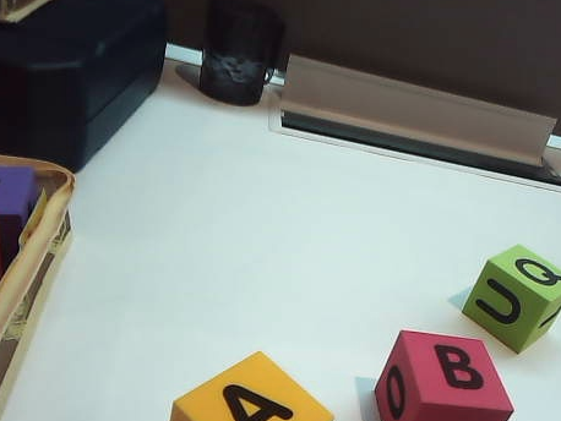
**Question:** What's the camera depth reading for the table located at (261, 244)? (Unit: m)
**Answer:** roughly 0.432m

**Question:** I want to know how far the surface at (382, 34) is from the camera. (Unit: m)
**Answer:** roughly 0.704m

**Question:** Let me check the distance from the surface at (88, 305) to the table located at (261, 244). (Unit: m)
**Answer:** roughly 0.138m

